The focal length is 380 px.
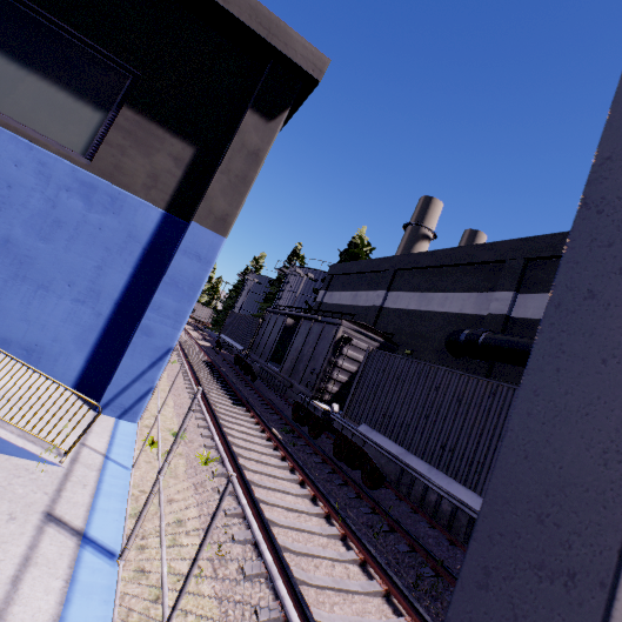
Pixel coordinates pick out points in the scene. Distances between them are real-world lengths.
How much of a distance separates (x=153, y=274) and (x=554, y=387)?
10.2 m

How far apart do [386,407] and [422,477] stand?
2703 mm

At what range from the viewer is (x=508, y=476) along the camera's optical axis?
0.52 metres

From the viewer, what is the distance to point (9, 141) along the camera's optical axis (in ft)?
27.7

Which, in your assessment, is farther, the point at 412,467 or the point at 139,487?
the point at 412,467

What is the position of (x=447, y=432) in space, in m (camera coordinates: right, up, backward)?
(3.32, -2.91, -9.06)

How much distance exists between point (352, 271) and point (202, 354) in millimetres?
12660

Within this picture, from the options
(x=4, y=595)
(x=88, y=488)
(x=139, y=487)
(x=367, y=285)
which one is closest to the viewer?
(x=4, y=595)

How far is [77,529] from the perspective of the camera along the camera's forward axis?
4901 millimetres

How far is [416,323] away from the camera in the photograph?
19.4 metres

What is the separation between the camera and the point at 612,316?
0.49m

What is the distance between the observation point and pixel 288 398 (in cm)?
1714

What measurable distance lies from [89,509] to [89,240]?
6.21 metres

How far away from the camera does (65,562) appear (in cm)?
432

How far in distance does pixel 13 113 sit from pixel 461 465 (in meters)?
12.7

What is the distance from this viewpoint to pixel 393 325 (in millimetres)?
21159

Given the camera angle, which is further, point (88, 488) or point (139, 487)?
point (139, 487)

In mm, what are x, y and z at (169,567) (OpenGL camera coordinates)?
(-1778, -3247, -4979)

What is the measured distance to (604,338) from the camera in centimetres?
48

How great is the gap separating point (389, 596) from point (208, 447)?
5.20 meters

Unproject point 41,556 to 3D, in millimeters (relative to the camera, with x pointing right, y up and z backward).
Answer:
(-2887, -2636, -4273)

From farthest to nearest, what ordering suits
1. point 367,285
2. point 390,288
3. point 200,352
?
point 200,352 > point 367,285 > point 390,288

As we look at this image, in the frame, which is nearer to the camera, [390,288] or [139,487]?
[139,487]
